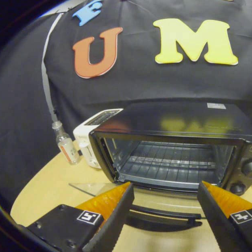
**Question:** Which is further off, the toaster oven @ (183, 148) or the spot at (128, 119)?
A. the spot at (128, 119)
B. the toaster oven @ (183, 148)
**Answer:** B.

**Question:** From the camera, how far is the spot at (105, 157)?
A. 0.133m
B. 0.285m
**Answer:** B.

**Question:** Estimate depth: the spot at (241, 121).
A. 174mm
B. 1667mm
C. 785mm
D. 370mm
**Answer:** A.

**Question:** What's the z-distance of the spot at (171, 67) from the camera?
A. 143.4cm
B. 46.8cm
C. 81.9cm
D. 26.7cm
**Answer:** B.

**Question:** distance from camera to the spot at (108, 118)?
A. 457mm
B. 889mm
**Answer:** A.

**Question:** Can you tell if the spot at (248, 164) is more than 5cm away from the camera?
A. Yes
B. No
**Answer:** A.

